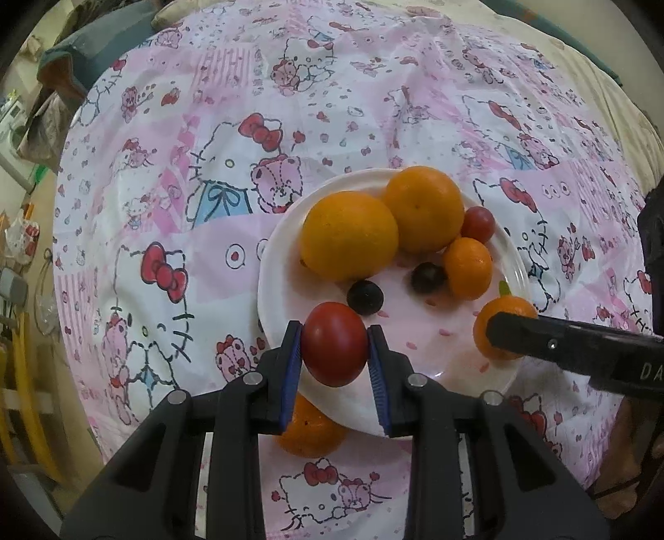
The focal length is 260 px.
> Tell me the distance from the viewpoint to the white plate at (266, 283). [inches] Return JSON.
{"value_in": 6.0}
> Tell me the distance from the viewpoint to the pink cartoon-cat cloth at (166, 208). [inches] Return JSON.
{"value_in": 6.8}
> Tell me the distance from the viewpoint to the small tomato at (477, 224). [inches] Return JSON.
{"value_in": 6.6}
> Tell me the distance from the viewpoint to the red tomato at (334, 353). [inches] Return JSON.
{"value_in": 4.0}
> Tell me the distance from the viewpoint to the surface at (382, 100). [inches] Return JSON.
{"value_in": 9.0}
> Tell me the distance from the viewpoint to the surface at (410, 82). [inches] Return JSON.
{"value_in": 9.7}
